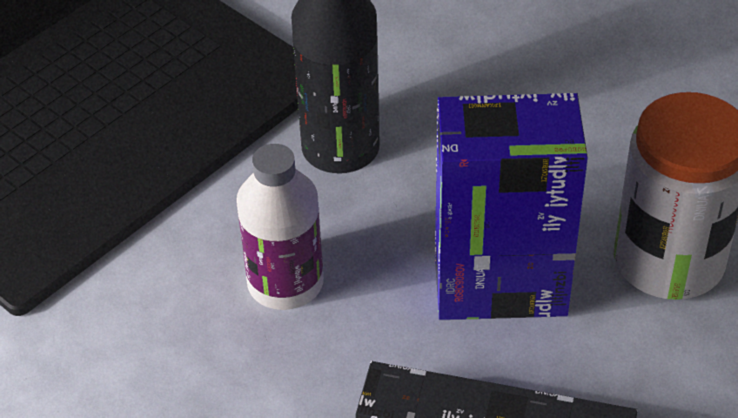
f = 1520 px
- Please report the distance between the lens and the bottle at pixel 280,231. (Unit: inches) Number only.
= 43.0
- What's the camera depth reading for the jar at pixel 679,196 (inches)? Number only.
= 42.0
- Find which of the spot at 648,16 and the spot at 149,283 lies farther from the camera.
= spot at 648,16
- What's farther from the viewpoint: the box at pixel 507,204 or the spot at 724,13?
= spot at 724,13
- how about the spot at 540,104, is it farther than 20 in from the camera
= yes
